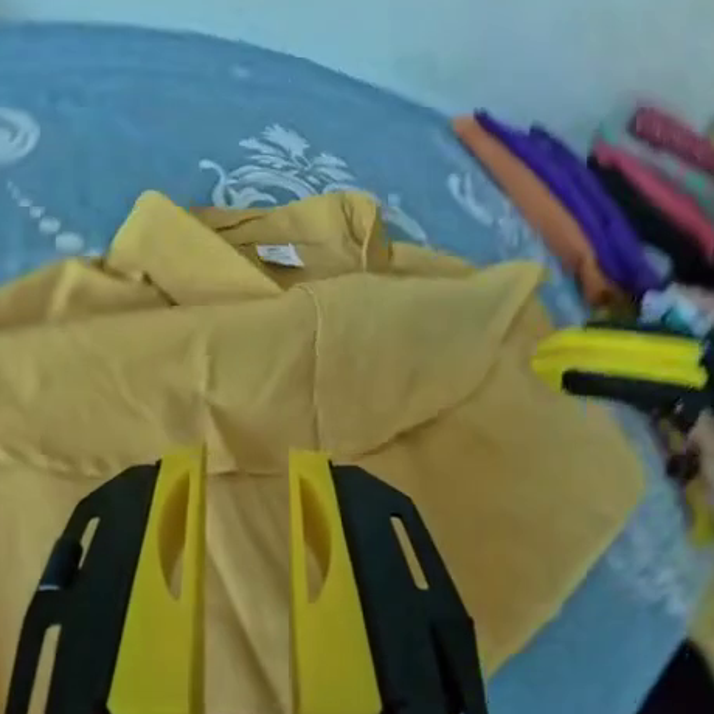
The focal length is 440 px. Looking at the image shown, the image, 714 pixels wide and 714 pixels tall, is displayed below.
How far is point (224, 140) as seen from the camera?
71.9cm

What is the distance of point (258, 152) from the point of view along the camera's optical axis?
2.445ft

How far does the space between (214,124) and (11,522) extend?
0.734 m

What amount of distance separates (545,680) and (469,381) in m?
0.434

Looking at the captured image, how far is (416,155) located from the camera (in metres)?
1.093

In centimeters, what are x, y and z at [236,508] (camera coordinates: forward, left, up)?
(37.2, 10.8, -13.7)

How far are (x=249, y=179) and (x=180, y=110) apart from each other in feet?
0.706

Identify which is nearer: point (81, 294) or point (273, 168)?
point (81, 294)

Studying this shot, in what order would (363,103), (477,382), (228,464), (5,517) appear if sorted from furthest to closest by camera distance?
(363,103), (477,382), (228,464), (5,517)

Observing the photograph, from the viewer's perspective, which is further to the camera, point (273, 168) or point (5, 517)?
point (273, 168)

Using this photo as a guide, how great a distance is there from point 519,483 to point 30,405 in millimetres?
615

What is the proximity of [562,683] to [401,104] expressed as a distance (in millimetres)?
1470

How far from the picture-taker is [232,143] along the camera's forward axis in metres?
0.724

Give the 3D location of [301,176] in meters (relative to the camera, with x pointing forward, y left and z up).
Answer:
(0.767, 0.084, 0.326)

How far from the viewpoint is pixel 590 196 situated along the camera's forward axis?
1.273 metres

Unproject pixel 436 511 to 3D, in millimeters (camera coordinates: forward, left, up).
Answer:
(493, -99, -174)

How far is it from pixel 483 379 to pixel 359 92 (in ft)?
3.105

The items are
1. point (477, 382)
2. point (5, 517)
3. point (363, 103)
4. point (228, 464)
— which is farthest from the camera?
point (363, 103)

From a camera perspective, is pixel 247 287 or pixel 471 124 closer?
pixel 247 287

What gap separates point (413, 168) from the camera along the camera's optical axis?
103.8 cm

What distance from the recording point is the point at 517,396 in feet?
2.317

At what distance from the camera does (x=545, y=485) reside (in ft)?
2.085

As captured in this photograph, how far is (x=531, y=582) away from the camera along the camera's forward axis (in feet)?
1.707
